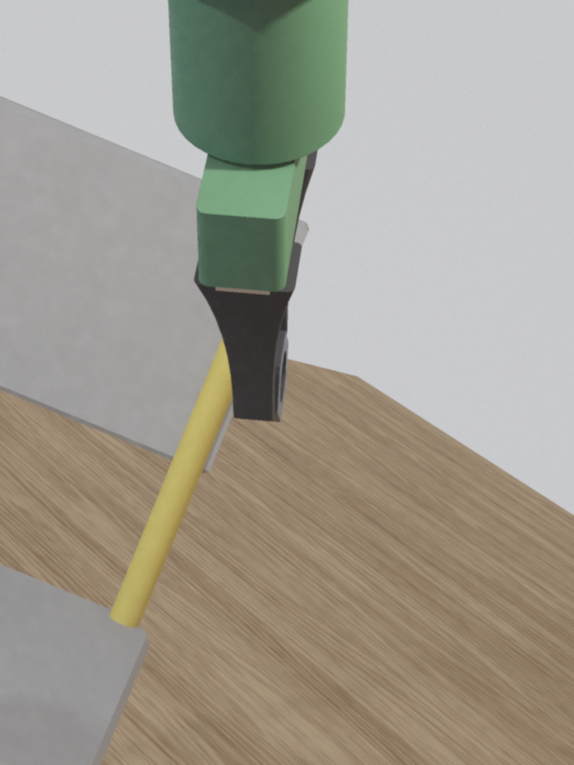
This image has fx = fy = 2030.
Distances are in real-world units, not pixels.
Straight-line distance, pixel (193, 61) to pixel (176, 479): 1.15 metres.
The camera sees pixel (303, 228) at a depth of 1.75 metres.
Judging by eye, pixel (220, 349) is 1.76 metres from the camera.
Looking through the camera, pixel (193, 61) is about 0.65 metres away.
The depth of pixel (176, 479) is 1.78 metres.
